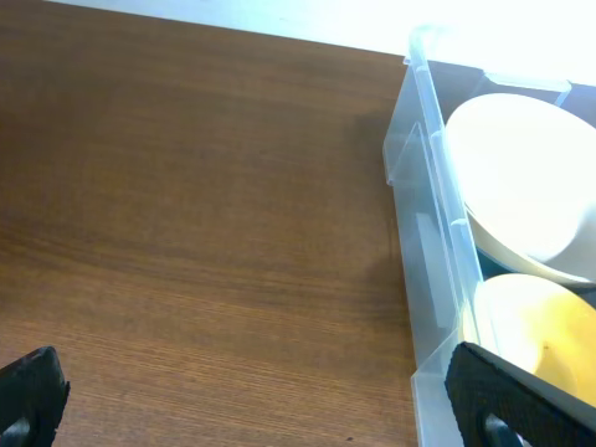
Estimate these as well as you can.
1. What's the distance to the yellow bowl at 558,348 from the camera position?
The yellow bowl at 558,348 has a depth from the camera of 0.345 meters.
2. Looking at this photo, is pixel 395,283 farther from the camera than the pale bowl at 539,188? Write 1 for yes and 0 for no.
0
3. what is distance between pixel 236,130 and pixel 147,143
distance from pixel 236,130 to pixel 147,143 is roughly 0.103 meters
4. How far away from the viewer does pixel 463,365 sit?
In camera coordinates, pixel 463,365 has a depth of 0.094 meters.
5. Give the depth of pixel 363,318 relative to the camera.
Pixel 363,318 appears at a camera distance of 0.364 meters.
